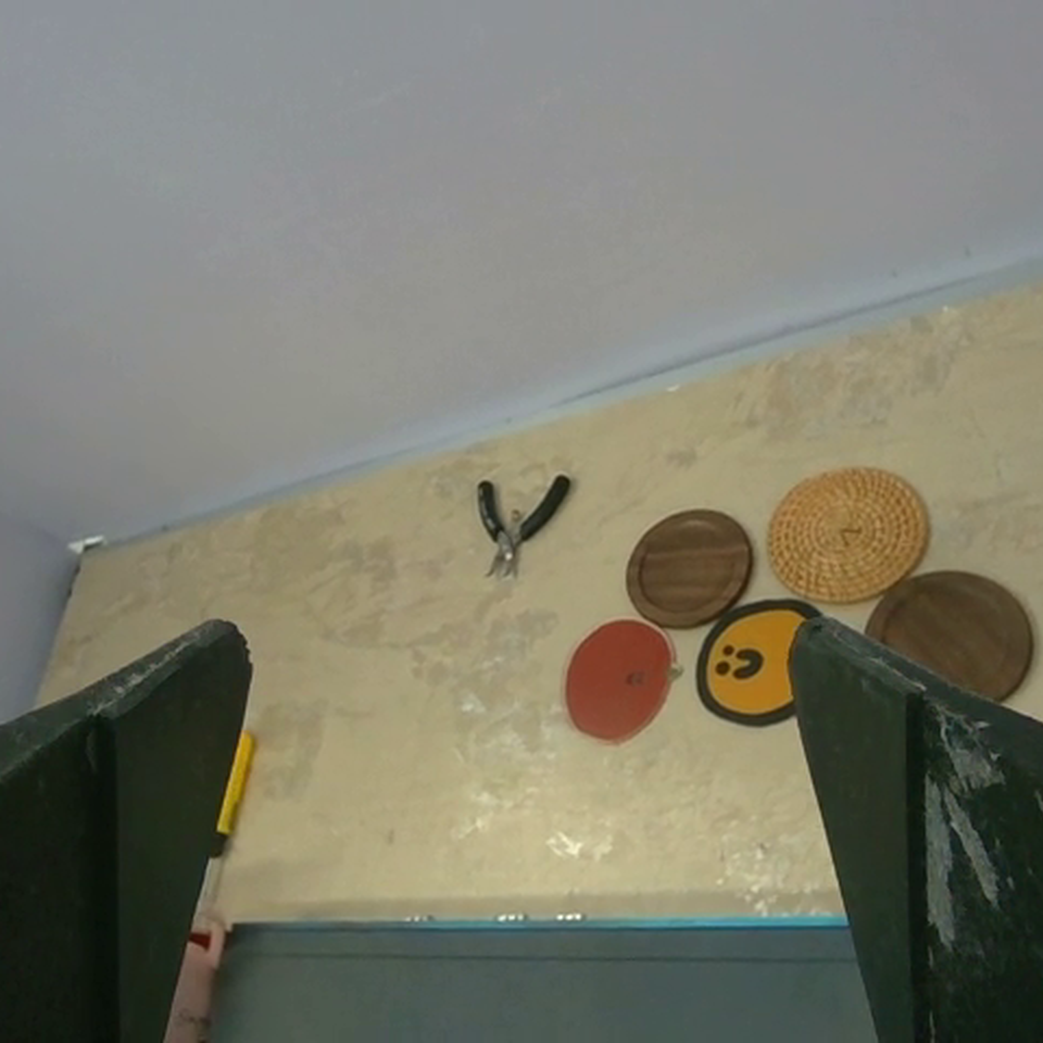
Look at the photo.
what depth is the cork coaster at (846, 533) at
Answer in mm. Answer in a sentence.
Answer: Seen from the camera, the cork coaster at (846, 533) lies at a depth of 602 millimeters.
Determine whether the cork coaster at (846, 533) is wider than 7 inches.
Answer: no
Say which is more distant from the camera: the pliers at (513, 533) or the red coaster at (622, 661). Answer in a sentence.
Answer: Between the pliers at (513, 533) and the red coaster at (622, 661), the greater distance from the camera belongs to the pliers.
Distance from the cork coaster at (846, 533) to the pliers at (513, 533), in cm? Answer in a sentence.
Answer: The distance of the pliers at (513, 533) from the cork coaster at (846, 533) is about 25.7 centimeters.
